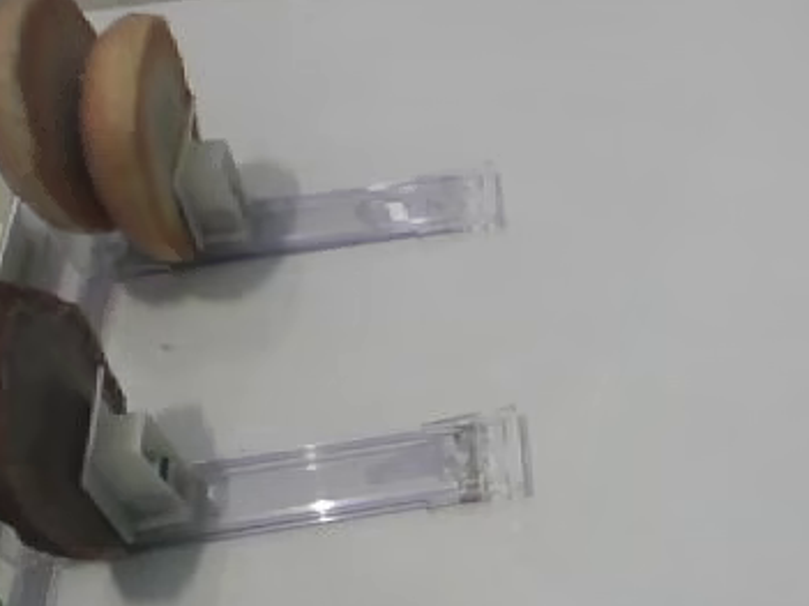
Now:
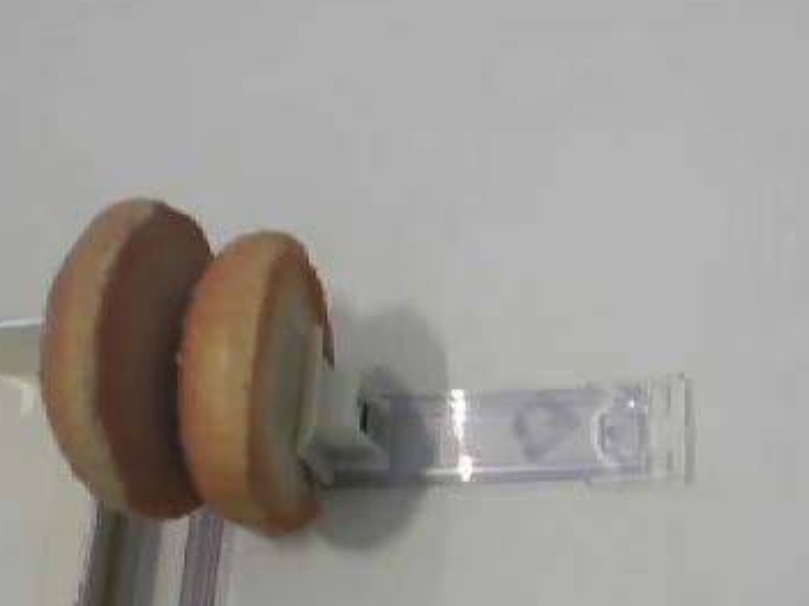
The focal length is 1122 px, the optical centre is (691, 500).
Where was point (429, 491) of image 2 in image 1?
[287, 259]
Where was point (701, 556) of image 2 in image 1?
[514, 265]
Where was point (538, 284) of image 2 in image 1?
[370, 133]
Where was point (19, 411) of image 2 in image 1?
out of view
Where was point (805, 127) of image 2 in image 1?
[569, 31]
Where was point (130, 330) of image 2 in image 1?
[42, 47]
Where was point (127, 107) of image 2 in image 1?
hidden
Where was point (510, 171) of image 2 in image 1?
[346, 77]
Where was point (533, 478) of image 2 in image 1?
[372, 239]
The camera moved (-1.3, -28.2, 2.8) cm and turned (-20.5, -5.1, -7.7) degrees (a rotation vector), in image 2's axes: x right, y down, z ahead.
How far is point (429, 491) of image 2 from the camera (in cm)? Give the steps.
In image 1: (287, 259)
Lens distortion: small
With the camera's turn undone = (287, 259) rotated by (20.5, 5.1, 7.7) degrees = (410, -259)
Shift in y = -259 − 491 = -750 px
Pixels from centre = -259 − 500 = -759 px
Depth = (focal length × move down − pixels from centre × move ahead) / shift = (1122 × (-28.2) − (-759) × 2.8) / (-750) = (-31640.4 − (-2125.2)) / (-750) = -29515.2 / (-750) = 39.4 cm
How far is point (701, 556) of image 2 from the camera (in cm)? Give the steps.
In image 1: (514, 265)
Lens distortion: small
With the camera's turn undone = (514, 265) rotated by (20.5, 5.1, 7.7) degrees = (664, -224)
Shift in y = -224 − 556 = -780 px
Pixels from centre = -224 − 500 = -724 px
Depth = (focal length × move down − pixels from centre × move ahead) / shift = (1122 × (-28.2) − (-724) × 2.8) / (-780) = (-31640.4 − (-2027.2)) / (-780) = -29613.2 / (-780) = 38.0 cm
